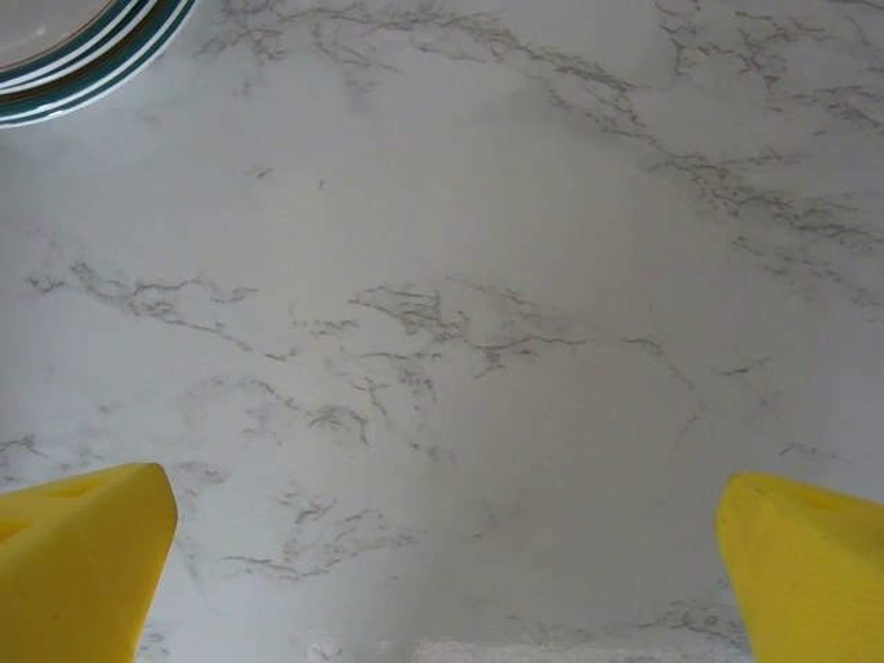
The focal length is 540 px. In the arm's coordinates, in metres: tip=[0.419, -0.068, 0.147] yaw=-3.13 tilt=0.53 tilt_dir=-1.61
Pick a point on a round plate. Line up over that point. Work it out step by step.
Round plate: pixel (136, 62)
Where the gripper would land: (438, 405)
Gap right in the picture ≈ -0.115 m
Gap up in the picture ≈ 0.130 m
Picture right, in the arm's axes = (cos(yaw), sin(yaw)) = (cos(-3.13), sin(-3.13)) = (-1.000, -0.012)
Picture up, in the arm's axes = (-sin(yaw), cos(yaw)) = (0.012, -1.000)
Move = gap right × picture right + gap up × picture up = -0.115 × (-1.000, -0.012) + 0.130 × (0.012, -1.000) = (0.117, -0.129) m
New position = tip + move = (0.419, -0.068) + (0.117, -0.129) = (0.536, -0.197) m
Length of the move = √(0.117² + (-0.129)²) = 0.174 m
Lined up before the move (within 0.02 m)? 0.174 ≥ 0.02, so no
